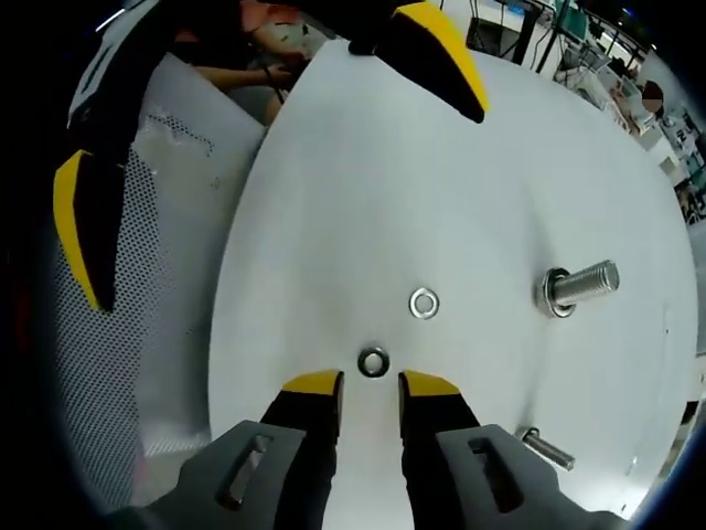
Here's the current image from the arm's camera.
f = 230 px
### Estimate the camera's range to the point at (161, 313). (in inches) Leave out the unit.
4.9

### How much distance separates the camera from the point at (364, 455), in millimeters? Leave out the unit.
116

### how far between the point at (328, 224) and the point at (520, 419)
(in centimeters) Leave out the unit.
19.7

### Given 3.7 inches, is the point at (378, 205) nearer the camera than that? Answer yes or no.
no

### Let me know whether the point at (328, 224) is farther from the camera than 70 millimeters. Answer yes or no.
yes

